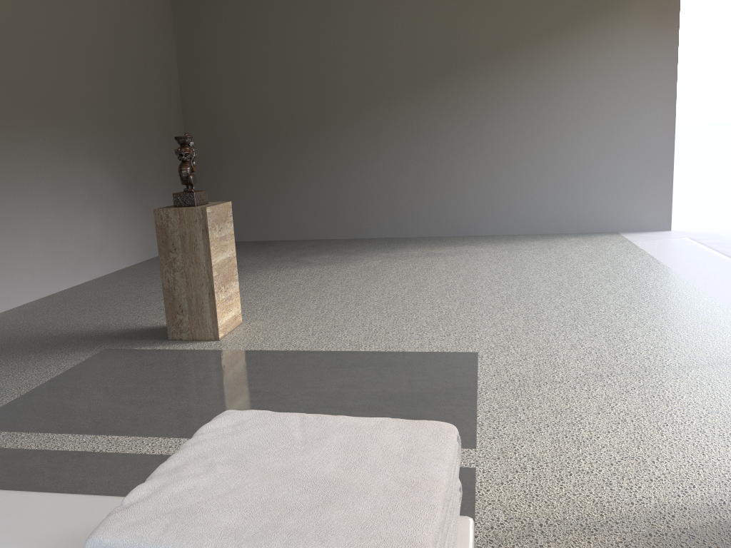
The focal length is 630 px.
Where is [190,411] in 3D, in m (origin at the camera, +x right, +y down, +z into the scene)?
(-0.67, 0.55, 2.41)

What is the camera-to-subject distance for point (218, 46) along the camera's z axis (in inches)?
258

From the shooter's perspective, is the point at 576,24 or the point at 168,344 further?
the point at 576,24

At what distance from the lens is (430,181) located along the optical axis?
643cm

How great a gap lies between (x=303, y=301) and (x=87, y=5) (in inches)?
126

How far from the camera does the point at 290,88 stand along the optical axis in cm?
650

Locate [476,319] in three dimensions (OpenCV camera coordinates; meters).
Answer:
(0.60, 0.28, 3.45)

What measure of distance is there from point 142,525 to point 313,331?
2.81 metres

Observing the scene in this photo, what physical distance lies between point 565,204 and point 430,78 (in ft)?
5.97

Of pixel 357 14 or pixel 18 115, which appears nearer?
pixel 18 115

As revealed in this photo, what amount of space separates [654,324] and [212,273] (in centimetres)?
226

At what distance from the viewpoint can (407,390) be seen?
2.51 m

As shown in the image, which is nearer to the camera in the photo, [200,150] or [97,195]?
[97,195]

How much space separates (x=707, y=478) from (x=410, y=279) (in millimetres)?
2895

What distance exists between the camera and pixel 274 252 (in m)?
6.02

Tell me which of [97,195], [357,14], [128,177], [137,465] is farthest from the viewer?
[357,14]

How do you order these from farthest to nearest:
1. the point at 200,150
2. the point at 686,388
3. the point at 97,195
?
the point at 200,150 > the point at 97,195 > the point at 686,388

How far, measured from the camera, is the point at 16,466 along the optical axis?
2049 millimetres

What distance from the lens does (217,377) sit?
277 cm

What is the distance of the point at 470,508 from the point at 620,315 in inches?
81.0

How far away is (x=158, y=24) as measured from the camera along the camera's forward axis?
628 centimetres

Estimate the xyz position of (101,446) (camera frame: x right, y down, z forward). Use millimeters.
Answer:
(-902, 610, 2159)

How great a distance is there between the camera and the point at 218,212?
3.32 meters
